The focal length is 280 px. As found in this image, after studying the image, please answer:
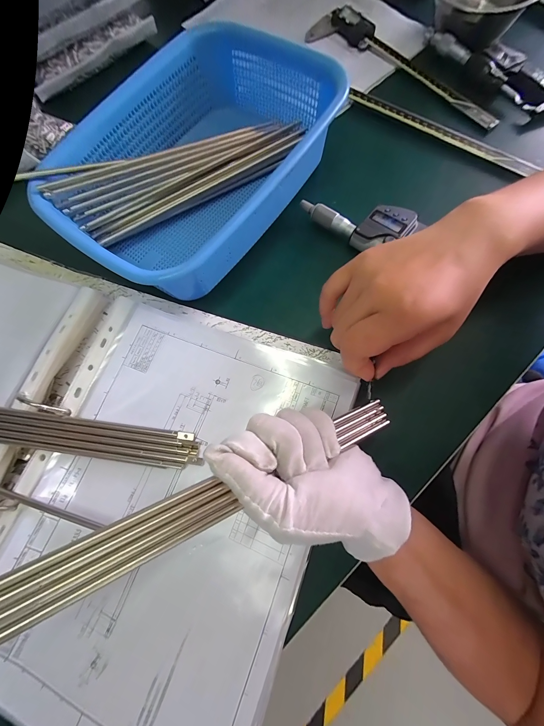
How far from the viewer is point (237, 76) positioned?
0.32 meters

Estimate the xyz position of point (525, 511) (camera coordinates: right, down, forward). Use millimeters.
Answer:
(195, 114, 212)

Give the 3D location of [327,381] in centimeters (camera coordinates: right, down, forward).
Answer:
(4.7, 1.5, 23.0)

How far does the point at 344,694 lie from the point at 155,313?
1073 millimetres

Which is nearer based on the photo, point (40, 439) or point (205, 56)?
point (40, 439)

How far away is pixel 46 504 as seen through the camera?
0.22 meters

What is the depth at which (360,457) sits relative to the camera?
18.8cm

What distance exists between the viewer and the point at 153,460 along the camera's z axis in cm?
22.1

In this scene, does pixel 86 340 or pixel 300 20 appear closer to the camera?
pixel 86 340

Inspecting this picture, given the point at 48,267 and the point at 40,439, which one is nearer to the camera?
the point at 40,439

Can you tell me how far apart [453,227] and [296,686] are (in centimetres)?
109.0

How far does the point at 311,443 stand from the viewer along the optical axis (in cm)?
17.7

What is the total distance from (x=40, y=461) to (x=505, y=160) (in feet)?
1.76

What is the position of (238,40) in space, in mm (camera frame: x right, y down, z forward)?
(-35, -339, 290)

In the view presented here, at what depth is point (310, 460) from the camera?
0.566ft

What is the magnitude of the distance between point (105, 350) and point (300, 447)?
19.9 centimetres

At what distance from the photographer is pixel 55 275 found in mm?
305

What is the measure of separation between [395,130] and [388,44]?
128mm

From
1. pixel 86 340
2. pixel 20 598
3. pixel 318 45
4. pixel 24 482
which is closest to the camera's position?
pixel 20 598

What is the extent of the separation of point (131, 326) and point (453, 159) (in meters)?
0.39

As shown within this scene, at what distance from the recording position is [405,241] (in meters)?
0.19

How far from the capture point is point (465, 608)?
17.8cm

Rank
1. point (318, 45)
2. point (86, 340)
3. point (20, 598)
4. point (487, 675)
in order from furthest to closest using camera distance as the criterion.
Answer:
point (318, 45), point (86, 340), point (487, 675), point (20, 598)
